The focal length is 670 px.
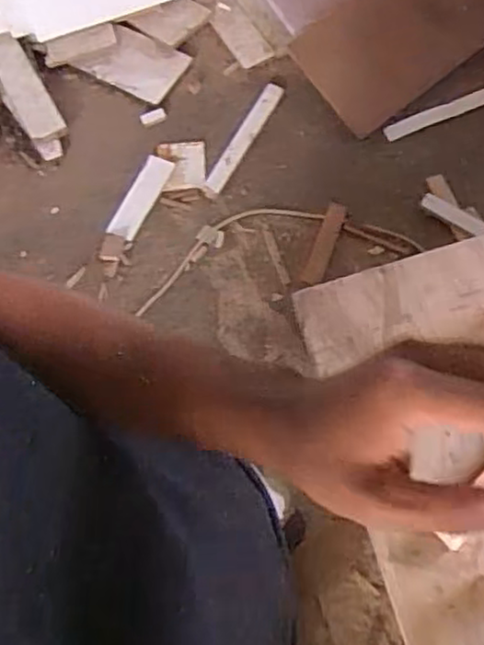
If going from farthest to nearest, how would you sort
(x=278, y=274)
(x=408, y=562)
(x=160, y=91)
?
(x=160, y=91) > (x=278, y=274) > (x=408, y=562)

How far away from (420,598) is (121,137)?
54.62 inches

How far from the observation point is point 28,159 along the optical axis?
1.76 meters

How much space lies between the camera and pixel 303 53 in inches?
68.58

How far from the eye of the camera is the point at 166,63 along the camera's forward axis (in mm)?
1784

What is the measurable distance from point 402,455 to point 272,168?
1.43 metres

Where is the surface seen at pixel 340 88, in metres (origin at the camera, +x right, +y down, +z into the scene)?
(0.272, -0.638, 1.735)

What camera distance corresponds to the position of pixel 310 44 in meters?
1.73

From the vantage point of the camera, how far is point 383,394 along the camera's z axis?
0.32 metres

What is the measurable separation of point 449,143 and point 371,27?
422 millimetres

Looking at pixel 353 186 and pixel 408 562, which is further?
pixel 353 186

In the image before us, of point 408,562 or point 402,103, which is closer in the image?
point 408,562

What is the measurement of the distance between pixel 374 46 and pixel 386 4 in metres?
0.16

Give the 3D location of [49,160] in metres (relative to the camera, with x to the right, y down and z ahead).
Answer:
(-0.508, -0.431, 1.747)

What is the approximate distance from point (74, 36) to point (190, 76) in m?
0.38

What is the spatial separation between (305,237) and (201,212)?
275mm

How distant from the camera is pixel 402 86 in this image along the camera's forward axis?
1730 millimetres

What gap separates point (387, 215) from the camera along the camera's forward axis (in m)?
1.61

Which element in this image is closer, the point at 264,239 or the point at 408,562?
the point at 408,562

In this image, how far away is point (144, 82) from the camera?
1.77 metres

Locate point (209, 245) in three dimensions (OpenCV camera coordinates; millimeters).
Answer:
(-79, -195, 1649)

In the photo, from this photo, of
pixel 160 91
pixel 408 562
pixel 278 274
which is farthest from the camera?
pixel 160 91

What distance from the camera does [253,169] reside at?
5.510ft
